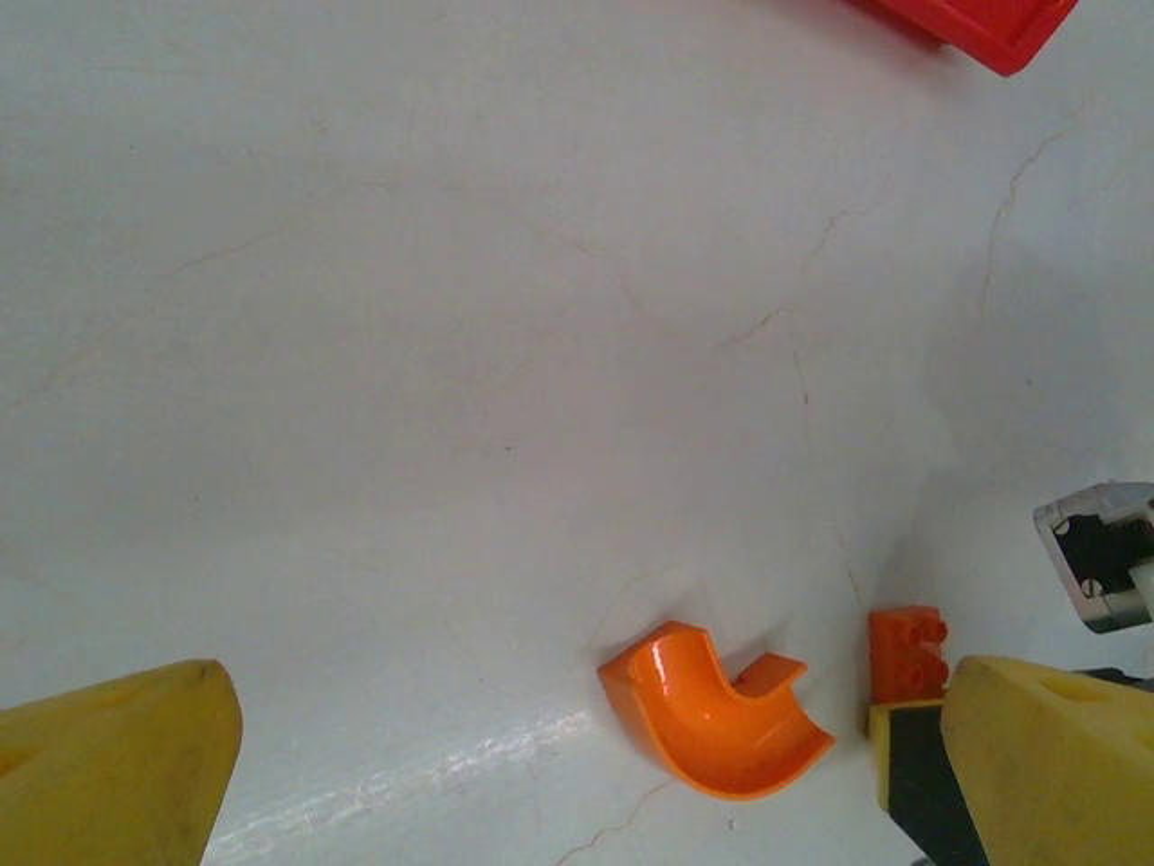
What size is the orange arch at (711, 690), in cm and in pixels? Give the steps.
Actual size ≈ 6.7 cm
Endpoints: (663, 622), (780, 789)
Size in the image = √((780 − 663)² + (789 − 622)²) = 204 px
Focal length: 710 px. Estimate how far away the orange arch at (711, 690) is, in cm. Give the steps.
Distance from the camera = focal length × actual size ÷ size in the image = 710 × 6.7 ÷ 204 = 23.3 cm
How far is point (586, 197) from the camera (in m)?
0.23
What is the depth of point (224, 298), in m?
0.17
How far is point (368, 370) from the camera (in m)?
0.19
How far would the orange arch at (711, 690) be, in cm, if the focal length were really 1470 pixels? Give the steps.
Distance from the camera = focal length × actual size ÷ size in the image = 1470 × 6.7 ÷ 204 = 48.3 cm
